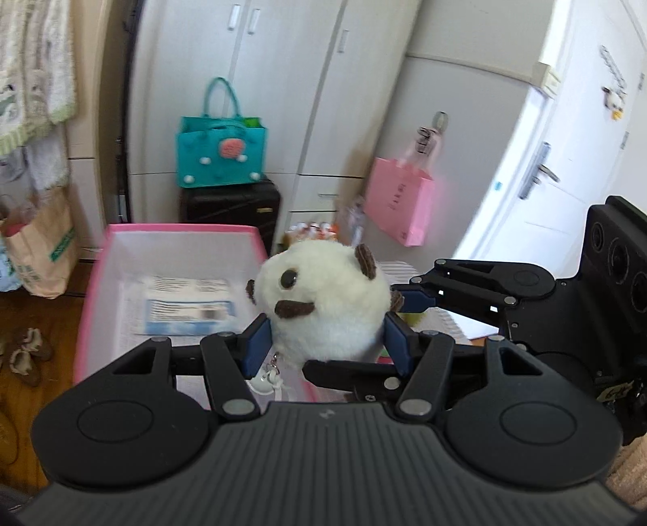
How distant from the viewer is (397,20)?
0.969 meters

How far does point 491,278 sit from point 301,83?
108.1cm

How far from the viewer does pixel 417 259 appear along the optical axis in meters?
1.126

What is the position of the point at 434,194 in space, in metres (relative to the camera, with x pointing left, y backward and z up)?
(-0.395, -1.036, 0.201)

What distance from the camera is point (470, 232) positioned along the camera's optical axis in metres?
0.911

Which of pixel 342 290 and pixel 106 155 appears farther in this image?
pixel 106 155

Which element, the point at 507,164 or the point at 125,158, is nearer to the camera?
the point at 507,164

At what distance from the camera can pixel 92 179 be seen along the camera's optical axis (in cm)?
93.8

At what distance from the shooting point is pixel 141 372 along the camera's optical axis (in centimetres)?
7.7

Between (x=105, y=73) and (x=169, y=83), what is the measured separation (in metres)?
0.332

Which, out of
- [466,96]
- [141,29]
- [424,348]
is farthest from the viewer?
[466,96]

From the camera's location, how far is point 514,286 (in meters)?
0.159

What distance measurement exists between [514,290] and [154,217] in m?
1.237

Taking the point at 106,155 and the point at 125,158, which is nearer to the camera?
the point at 125,158

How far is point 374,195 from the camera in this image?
122.5cm

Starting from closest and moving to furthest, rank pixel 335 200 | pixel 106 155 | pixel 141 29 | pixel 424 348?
pixel 424 348, pixel 141 29, pixel 106 155, pixel 335 200

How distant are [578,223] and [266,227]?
1.482 meters

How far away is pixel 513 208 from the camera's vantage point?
90.0 cm

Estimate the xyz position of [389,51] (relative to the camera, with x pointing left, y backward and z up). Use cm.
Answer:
(-26.8, -105.8, 83.8)

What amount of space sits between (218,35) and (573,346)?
1124 millimetres

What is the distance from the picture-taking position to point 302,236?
1416 millimetres

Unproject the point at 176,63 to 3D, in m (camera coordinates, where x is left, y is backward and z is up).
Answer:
(0.495, -0.773, 0.619)

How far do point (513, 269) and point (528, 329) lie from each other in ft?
0.191
